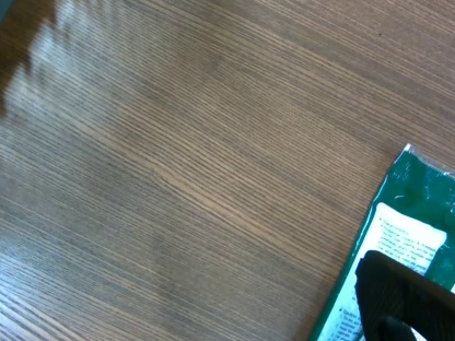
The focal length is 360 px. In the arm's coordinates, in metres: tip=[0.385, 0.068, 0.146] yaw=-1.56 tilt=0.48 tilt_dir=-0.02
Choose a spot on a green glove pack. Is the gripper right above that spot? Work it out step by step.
Green glove pack: at (439, 224)
Where the gripper would land: (171, 199)
Error right in the image ≈ 0.190 m
Error up in the image ≈ -0.016 m
Image right, in the arm's axes = (cos(yaw), sin(yaw)) = (cos(-1.56), sin(-1.56)) = (0.011, -1.000)
Image up, in the arm's axes = (-sin(yaw), cos(yaw)) = (1.000, 0.011)
Move = error right × image right + error up × image up = 0.190 × (0.011, -1.000) + (-0.016) × (1.000, 0.011) = (-0.014, -0.190) m
Target = tip + move = (0.385, 0.068) + (-0.014, -0.190) = (0.371, -0.122) m
Length of the move = √((-0.014)² + (-0.190)²) = 0.191 m
Lined up (within 0.02 m)? 0.191 ≥ 0.02, so no
